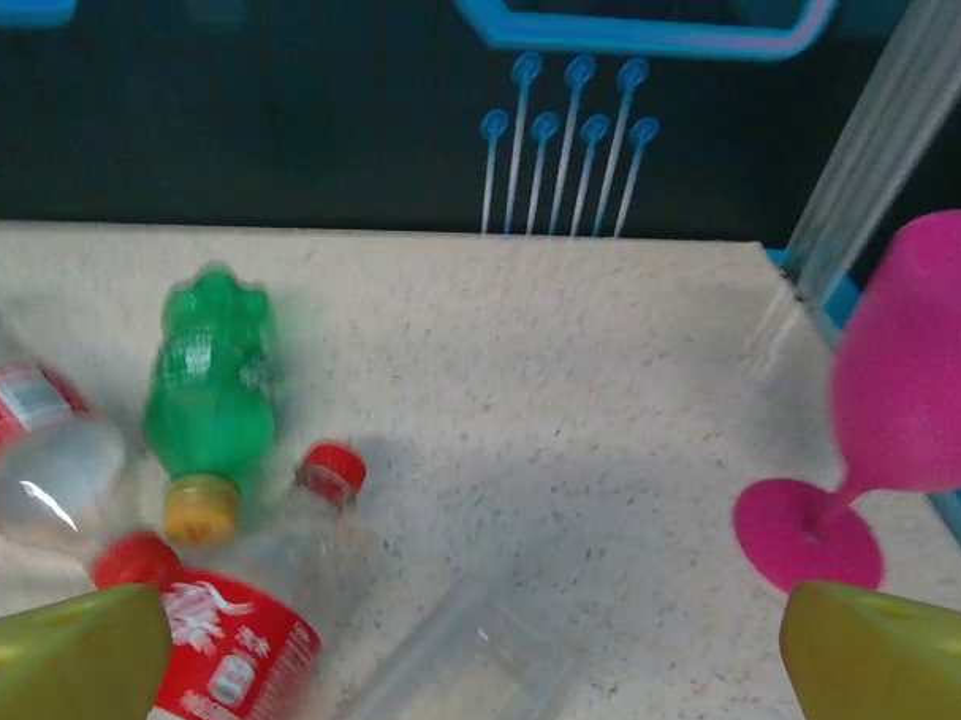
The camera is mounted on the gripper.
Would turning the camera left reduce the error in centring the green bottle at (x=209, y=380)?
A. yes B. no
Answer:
A.
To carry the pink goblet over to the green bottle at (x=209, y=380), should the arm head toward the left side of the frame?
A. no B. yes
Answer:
B.
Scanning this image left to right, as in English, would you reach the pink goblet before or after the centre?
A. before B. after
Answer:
B.
